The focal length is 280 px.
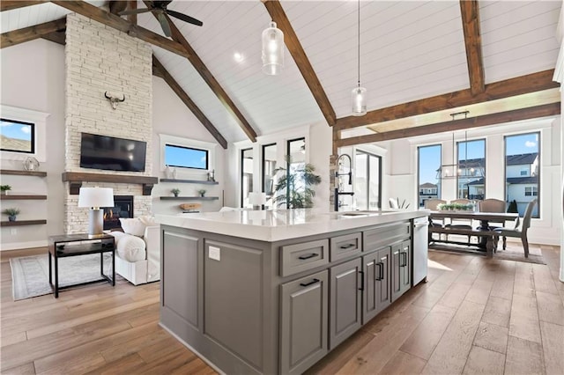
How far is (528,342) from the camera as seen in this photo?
2.09 m

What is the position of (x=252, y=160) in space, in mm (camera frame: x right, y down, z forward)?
(-921, -839, 8766)

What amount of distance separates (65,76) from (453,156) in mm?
9876

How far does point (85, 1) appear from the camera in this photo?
5.41m

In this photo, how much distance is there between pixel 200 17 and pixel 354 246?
5.78 meters

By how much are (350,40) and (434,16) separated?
1.29 metres

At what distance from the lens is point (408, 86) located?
5.13m

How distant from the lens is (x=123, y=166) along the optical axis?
21.1 feet

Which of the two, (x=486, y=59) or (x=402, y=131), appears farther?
(x=402, y=131)

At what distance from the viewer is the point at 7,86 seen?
17.7ft

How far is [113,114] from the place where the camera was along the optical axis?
6324 millimetres

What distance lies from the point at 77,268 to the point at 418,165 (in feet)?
29.6

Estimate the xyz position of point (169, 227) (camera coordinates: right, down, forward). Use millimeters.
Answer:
(-888, 317, 2221)

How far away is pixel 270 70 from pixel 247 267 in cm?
188

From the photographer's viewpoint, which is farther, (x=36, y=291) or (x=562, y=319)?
(x=36, y=291)

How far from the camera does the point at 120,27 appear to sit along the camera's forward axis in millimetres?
5734

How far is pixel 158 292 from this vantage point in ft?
10.2

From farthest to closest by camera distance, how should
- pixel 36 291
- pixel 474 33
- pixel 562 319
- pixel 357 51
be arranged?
pixel 357 51
pixel 474 33
pixel 36 291
pixel 562 319

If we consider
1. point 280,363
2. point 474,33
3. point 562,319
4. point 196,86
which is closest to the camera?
point 280,363

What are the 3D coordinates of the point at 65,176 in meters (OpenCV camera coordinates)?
(-4.41, -0.22, 5.73)

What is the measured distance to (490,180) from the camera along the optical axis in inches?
292

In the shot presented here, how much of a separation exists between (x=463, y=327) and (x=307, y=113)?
17.7ft
